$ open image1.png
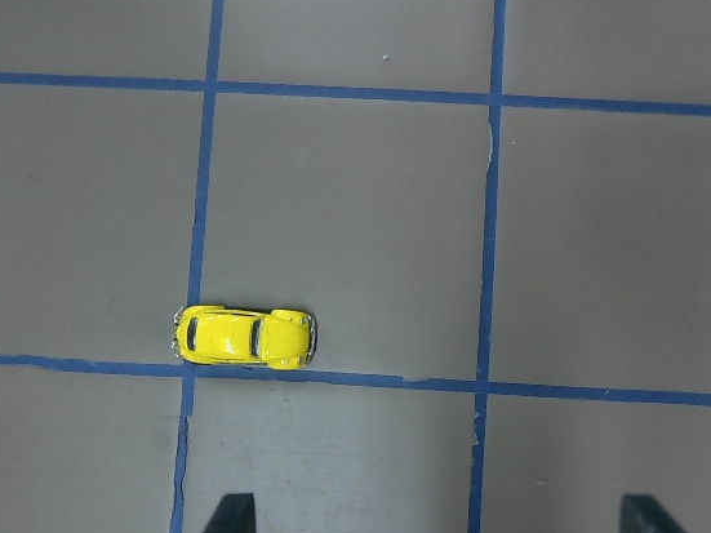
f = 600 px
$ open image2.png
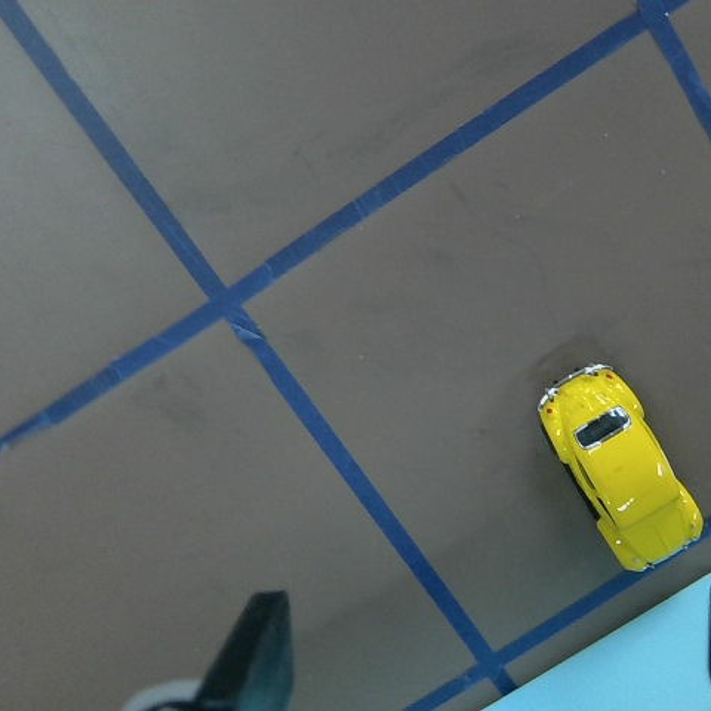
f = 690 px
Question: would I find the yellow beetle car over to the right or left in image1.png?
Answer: left

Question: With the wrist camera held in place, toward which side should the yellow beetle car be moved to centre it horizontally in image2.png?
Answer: left

